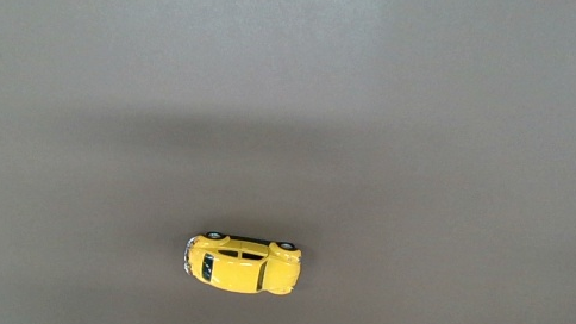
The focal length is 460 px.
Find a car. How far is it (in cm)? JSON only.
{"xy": [243, 263], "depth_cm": 41.2}
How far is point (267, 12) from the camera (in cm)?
38.2
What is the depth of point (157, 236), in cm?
44.5
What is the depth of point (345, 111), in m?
0.406
